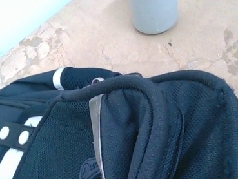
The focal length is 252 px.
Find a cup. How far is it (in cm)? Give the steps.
Position in the image: (153, 1)
Opposite edges: (129, 4), (177, 4)
Size in the image = 177 - 129 = 48 px
Physical size ≈ 7.2 cm
Depth = focal length * physical size / size in the image = 252 * 7.2 / 48 = 37.8 cm
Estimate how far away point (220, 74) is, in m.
0.343
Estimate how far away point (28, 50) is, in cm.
44.9
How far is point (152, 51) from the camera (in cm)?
39.0
